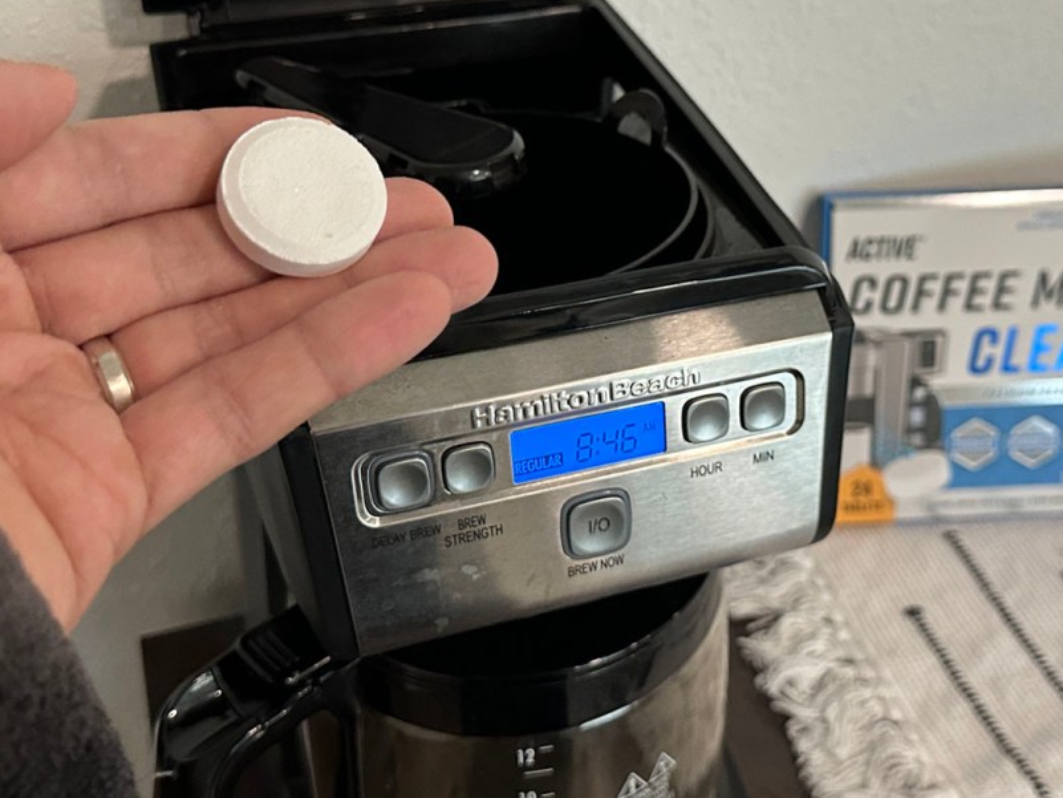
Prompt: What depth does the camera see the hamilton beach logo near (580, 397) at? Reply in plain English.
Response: Its depth is about 61.2 cm.

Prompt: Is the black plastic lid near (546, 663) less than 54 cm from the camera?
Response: no

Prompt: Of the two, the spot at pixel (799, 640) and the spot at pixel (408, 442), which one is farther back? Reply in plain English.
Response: The spot at pixel (799, 640) lies farther out.

